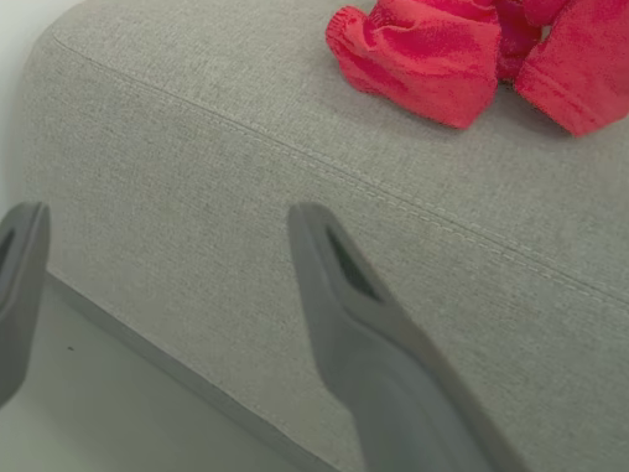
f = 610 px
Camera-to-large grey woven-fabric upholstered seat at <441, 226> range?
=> Looking through the camera, the large grey woven-fabric upholstered seat at <441, 226> is about 13.7 inches away.
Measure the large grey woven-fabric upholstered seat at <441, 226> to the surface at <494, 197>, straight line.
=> The vector from the large grey woven-fabric upholstered seat at <441, 226> to the surface at <494, 197> has a length of 1.3 inches.
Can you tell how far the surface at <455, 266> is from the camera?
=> The camera sees the surface at <455, 266> at a depth of 13.7 inches.
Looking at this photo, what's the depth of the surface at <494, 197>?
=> The z-distance from the camera to the surface at <494, 197> is 13.8 inches.
